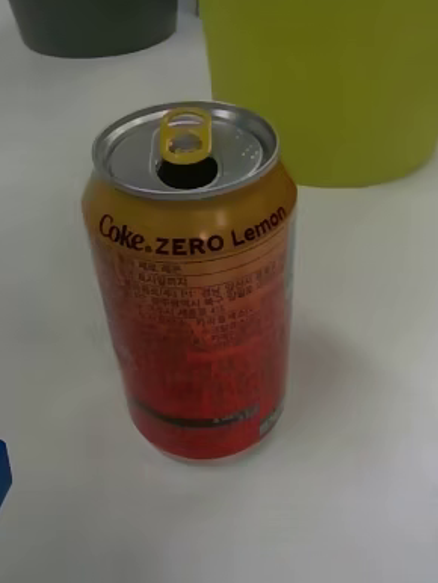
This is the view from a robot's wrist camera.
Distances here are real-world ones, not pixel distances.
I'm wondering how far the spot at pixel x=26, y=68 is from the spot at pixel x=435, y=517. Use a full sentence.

A string stretched from the spot at pixel x=435, y=517 to the spot at pixel x=26, y=68 would measure 52.1 centimeters.

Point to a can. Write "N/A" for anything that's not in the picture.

x=192, y=283

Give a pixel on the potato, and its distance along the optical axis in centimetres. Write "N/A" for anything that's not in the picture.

N/A

